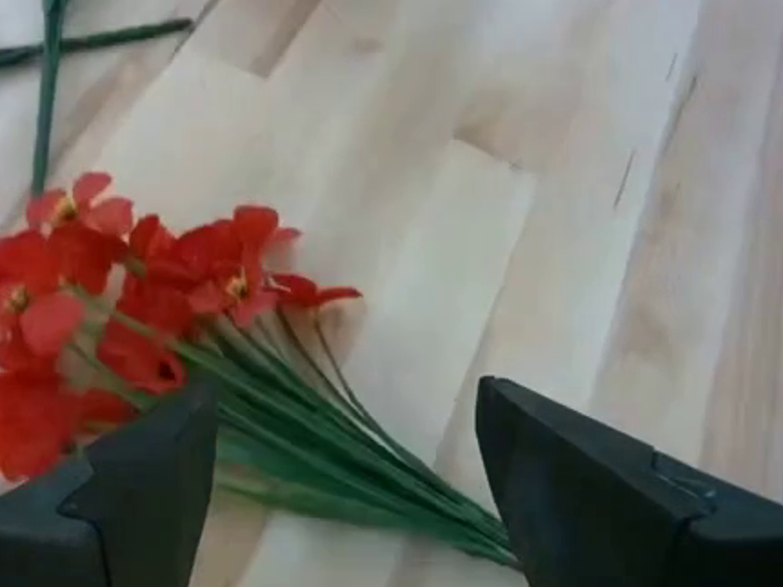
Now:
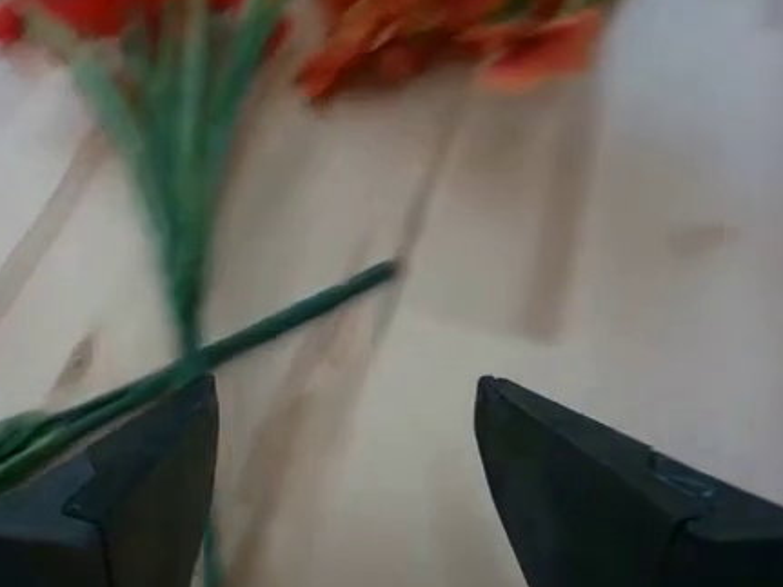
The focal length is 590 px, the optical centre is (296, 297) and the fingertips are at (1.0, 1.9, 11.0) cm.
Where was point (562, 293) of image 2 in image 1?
[284, 52]
